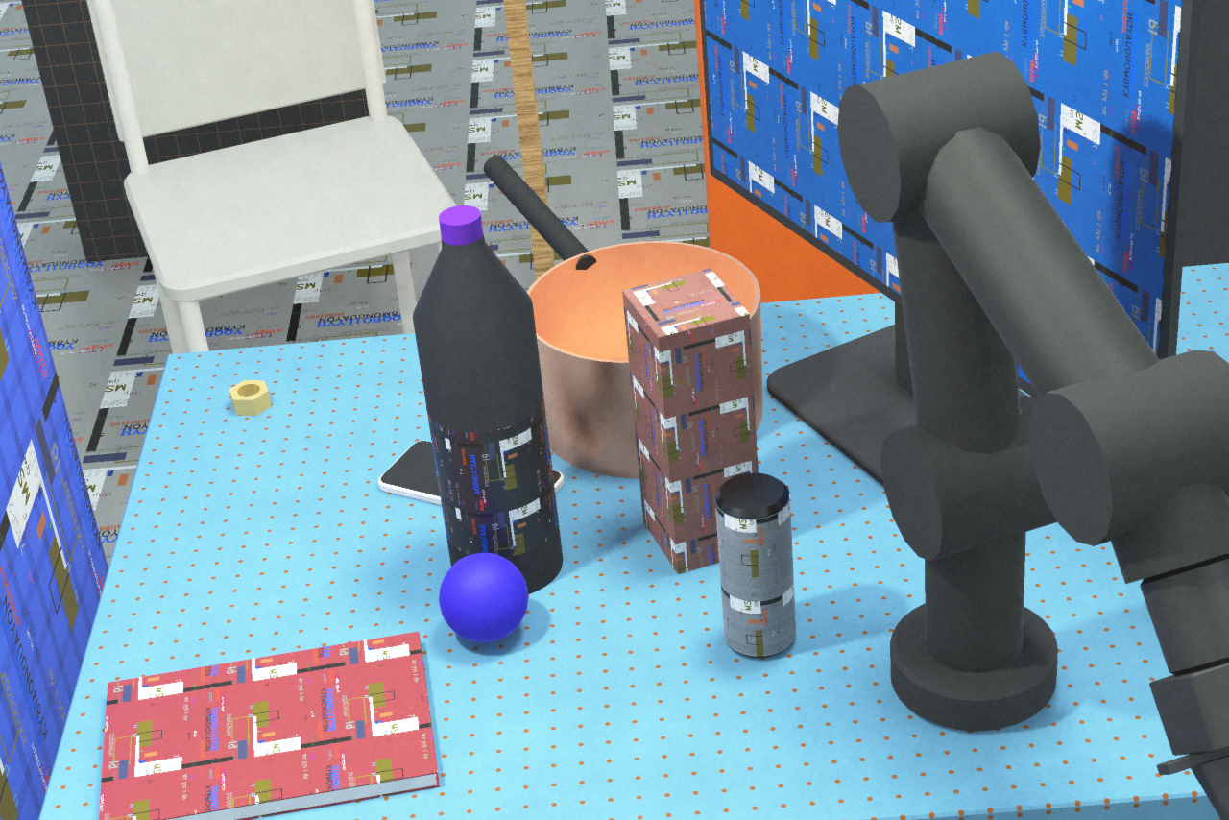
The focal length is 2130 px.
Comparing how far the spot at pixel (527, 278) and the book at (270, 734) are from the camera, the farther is the spot at pixel (527, 278).
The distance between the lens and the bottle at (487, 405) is 1.54 m.
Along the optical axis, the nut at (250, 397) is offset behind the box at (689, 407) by 0.31 m.
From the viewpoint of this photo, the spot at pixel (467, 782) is 1.47 m away.
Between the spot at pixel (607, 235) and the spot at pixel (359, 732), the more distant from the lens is the spot at pixel (607, 235).
